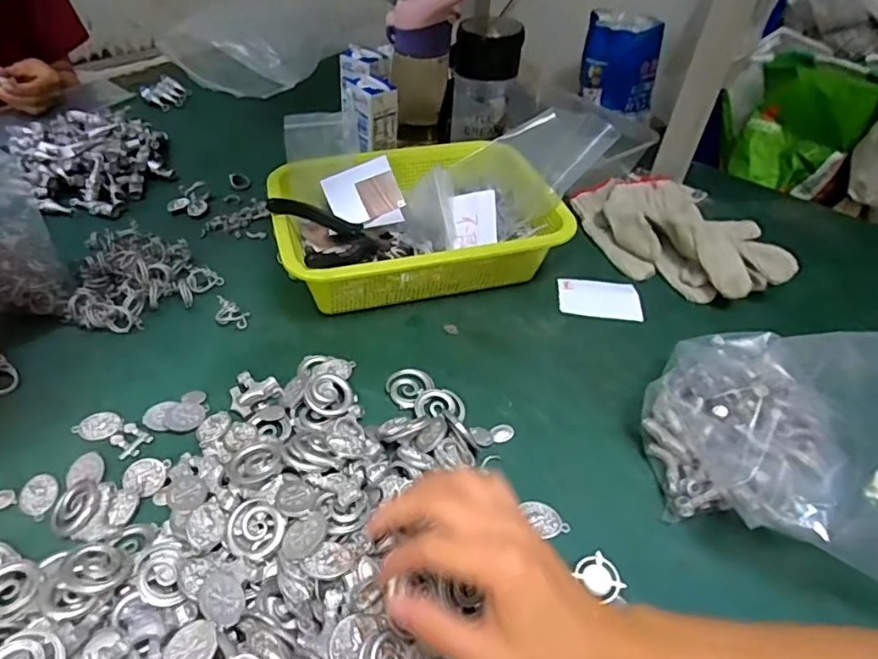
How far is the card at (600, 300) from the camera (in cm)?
55.0
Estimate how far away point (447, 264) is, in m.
0.535
